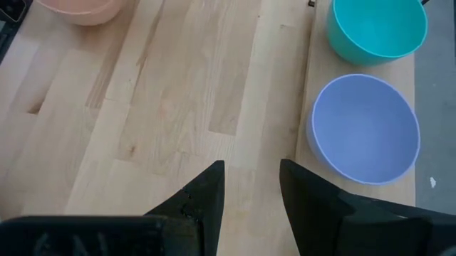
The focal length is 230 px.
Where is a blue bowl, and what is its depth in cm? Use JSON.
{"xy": [363, 130], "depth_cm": 35.2}
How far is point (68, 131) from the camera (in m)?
0.375
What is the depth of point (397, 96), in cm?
31.5
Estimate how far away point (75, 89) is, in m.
0.393
